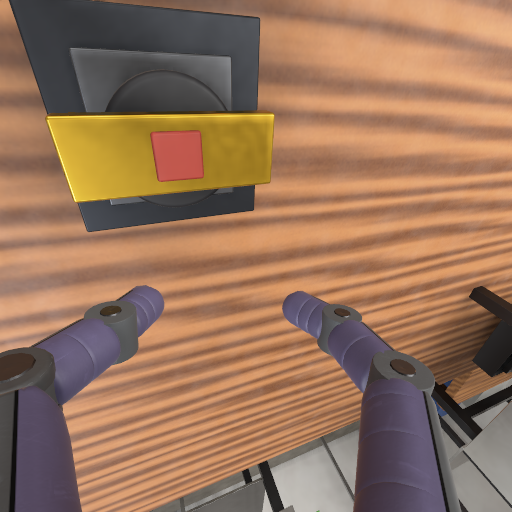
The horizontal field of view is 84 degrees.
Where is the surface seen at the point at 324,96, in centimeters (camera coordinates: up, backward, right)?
(20.1, -35.6, 8.6)

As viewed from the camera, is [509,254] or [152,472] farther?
[509,254]

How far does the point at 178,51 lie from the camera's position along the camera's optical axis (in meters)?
0.207

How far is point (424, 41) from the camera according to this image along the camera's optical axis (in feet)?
1.196

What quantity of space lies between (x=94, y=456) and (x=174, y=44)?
733 millimetres

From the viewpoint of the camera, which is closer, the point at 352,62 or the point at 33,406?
the point at 33,406

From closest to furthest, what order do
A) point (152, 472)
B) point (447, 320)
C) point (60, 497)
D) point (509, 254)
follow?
point (60, 497) < point (152, 472) < point (509, 254) < point (447, 320)

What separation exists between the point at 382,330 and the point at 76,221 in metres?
0.720

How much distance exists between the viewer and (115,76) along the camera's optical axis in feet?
0.646

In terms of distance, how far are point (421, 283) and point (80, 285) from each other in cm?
70.7

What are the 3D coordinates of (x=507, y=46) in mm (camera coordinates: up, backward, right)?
(307, -414, 368)

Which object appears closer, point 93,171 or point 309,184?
point 93,171

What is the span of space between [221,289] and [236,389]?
0.303 metres

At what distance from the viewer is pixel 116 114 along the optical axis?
156mm

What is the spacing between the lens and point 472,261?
719 millimetres

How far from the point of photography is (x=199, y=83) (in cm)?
18.0

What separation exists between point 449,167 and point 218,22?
1.570ft

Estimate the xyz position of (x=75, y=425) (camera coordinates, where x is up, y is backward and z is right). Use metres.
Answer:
(-0.307, -0.512, -0.327)

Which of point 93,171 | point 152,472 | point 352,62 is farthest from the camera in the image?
point 152,472

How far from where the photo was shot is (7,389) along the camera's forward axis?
0.067 meters

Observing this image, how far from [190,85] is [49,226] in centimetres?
25.1

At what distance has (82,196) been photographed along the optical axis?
0.170m

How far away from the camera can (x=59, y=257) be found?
34.3 cm
